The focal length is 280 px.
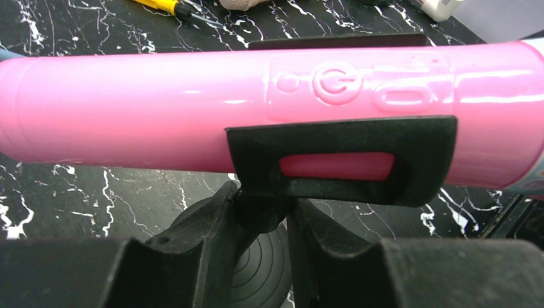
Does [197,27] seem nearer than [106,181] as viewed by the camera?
No

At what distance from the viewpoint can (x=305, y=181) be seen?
2.66 inches

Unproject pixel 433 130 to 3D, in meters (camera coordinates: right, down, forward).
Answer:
(0.033, -0.005, 0.055)

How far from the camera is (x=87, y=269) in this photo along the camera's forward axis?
0.032 m

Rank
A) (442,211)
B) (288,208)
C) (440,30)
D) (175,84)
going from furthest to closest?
(440,30) > (442,211) > (288,208) > (175,84)

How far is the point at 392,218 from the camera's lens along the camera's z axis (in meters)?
0.293

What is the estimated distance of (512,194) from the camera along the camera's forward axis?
0.343 metres

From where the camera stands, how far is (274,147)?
0.196 ft

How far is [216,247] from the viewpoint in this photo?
0.069 metres

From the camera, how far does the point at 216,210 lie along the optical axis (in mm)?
103

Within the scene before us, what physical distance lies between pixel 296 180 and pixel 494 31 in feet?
2.215

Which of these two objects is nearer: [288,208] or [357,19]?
[288,208]

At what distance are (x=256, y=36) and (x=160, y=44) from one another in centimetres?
12.8

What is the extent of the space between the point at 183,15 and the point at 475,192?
0.432 m

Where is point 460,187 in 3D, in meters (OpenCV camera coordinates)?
(0.233, 0.037, 0.331)

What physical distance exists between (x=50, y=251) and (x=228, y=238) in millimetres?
61

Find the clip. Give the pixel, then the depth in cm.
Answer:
(339, 160), 6.1 cm

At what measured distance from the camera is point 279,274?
0.236 meters
